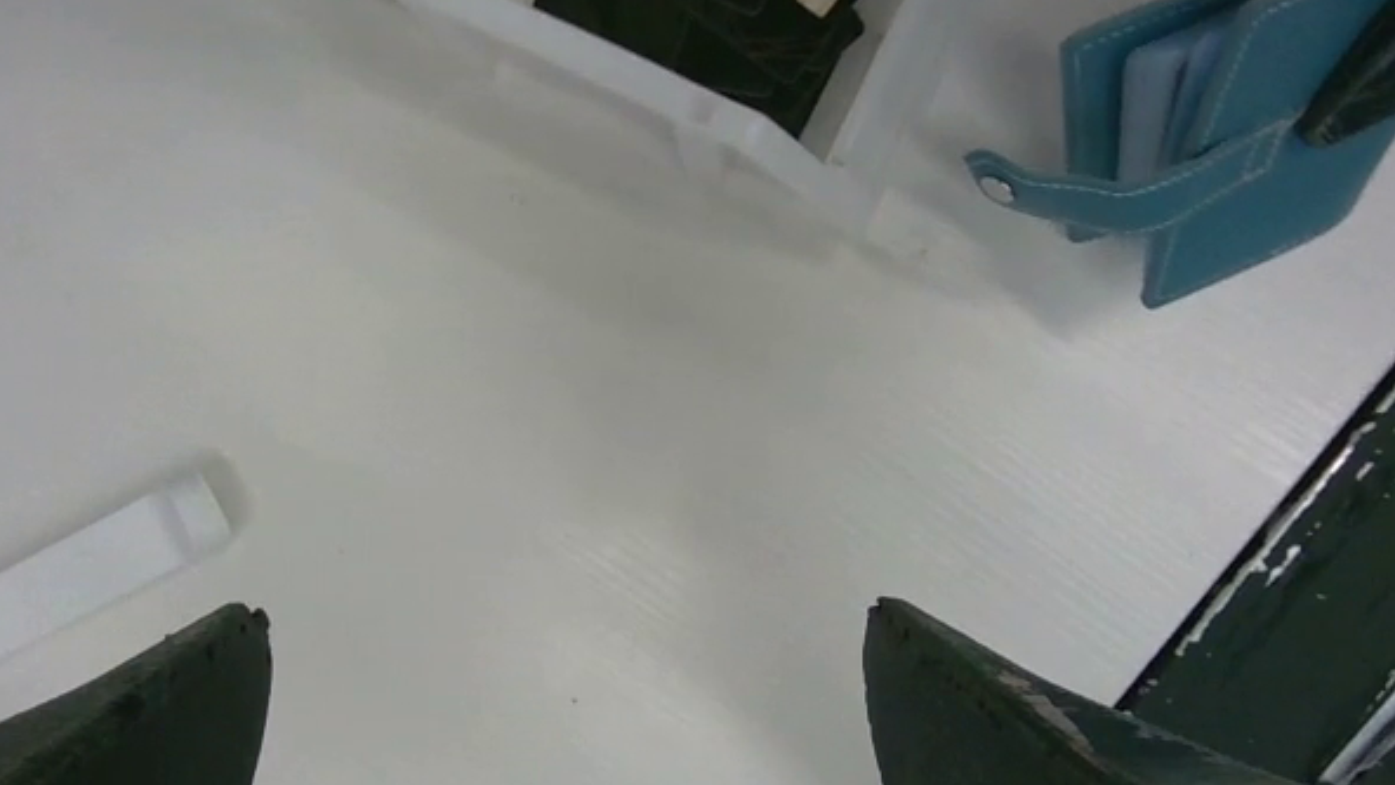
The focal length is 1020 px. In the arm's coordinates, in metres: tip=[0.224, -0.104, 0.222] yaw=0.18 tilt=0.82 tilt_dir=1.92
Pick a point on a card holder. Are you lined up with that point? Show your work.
Card holder: pixel (1245, 192)
Going straight down, the gripper lands at: (676, 494)
Offset right in the picture ≈ 0.154 m
Offset up in the picture ≈ 0.086 m
Picture right, in the arm's axes = (cos(yaw), sin(yaw)) = (cos(0.18), sin(0.18)) = (0.984, 0.179)
Picture up, in the arm's axes = (-sin(yaw), cos(yaw)) = (-0.179, 0.984)
Move = offset right × picture right + offset up × picture up = 0.154 × (0.984, 0.179) + 0.086 × (-0.179, 0.984) = (0.136, 0.112) m
New position = tip + move = (0.224, -0.104) + (0.136, 0.112) = (0.360, 0.008) m
Distance to move = √(0.136² + 0.112²) = 0.176 m
Lined up (within 0.02 m)? 0.176 ≥ 0.02, so no
